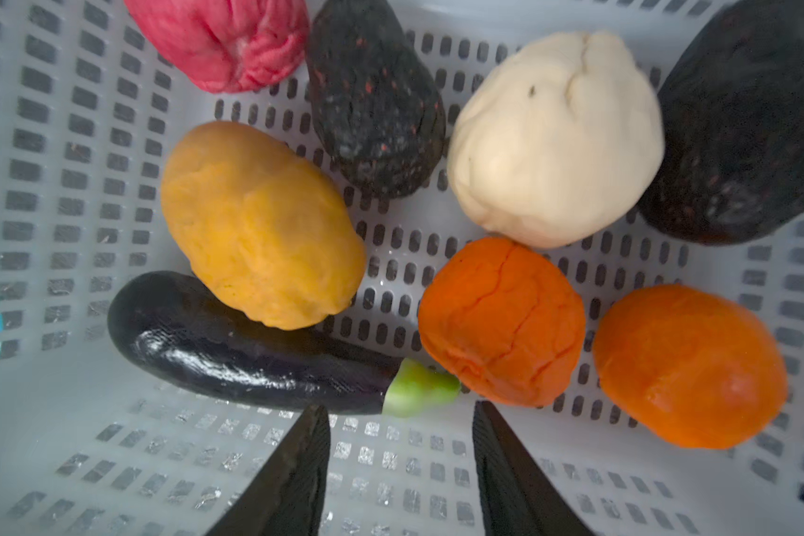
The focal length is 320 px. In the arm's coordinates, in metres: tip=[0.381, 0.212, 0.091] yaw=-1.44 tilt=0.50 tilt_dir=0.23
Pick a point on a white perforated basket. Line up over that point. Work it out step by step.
White perforated basket: pixel (93, 452)
Going straight down, the gripper lands at: (403, 370)
Gap right in the picture ~ -0.116 m
Gap up in the picture ~ -0.023 m
Picture right, in the arm's axes = (cos(yaw), sin(yaw)) = (cos(-1.44), sin(-1.44)) = (0.130, -0.991)
Picture up, in the arm's axes = (-sin(yaw), cos(yaw)) = (0.991, 0.130)
Move = gap right * picture right + gap up * picture up = -0.116 * (0.130, -0.991) + (-0.023) * (0.991, 0.130) = (-0.038, 0.112) m
New position = tip + move = (0.381, 0.212) + (-0.038, 0.112) = (0.343, 0.324) m
Length of the move = sqrt((-0.038)**2 + 0.112**2) = 0.118 m
Lined up to begin with (within 0.02 m)? 0.118 >= 0.02, so no
